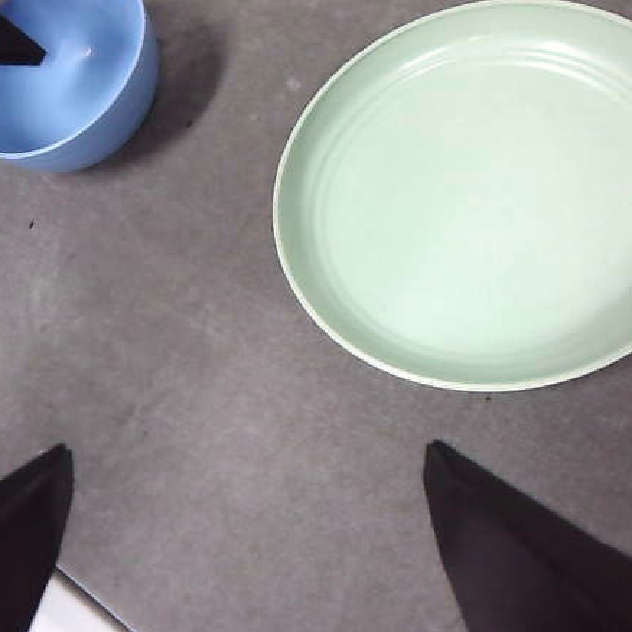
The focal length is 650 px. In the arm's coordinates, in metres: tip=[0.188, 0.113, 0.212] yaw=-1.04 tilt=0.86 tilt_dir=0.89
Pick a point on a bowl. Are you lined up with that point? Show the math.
Bowl: at (58, 114)
Going straight down, the gripper lands at: (415, 544)
Offset right in the image ~ -0.206 m
Offset up in the image ~ 0.276 m
Image right, in the arm's axes = (cos(yaw), sin(yaw)) = (cos(-1.04), sin(-1.04)) = (0.506, -0.862)
Image up, in the arm's axes = (-sin(yaw), cos(yaw)) = (0.862, 0.506)
Move = offset right * image right + offset up * image up = -0.206 * (0.506, -0.862) + 0.276 * (0.862, 0.506) = (0.134, 0.317) m
Goal = tip + move = (0.188, 0.113) + (0.134, 0.317) = (0.322, 0.430) m
Length of the move = sqrt(0.134**2 + 0.317**2) = 0.344 m
Lined up (within 0.02 m)? 0.344 >= 0.02, so no
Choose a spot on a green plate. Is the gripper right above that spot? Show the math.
Green plate: at (488, 181)
Going straight down, the gripper lands at: (415, 544)
Offset right in the image ~ 0.055 m
Offset up in the image ~ 0.168 m
Image right, in the arm's axes = (cos(yaw), sin(yaw)) = (cos(-1.04), sin(-1.04)) = (0.506, -0.862)
Image up, in the arm's axes = (-sin(yaw), cos(yaw)) = (0.862, 0.506)
Move = offset right * image right + offset up * image up = 0.055 * (0.506, -0.862) + 0.168 * (0.862, 0.506) = (0.173, 0.038) m
Goal = tip + move = (0.188, 0.113) + (0.173, 0.038) = (0.361, 0.151) m
Length of the move = sqrt(0.173**2 + 0.038**2) = 0.177 m
Lined up (within 0.02 m)? 0.177 >= 0.02, so no
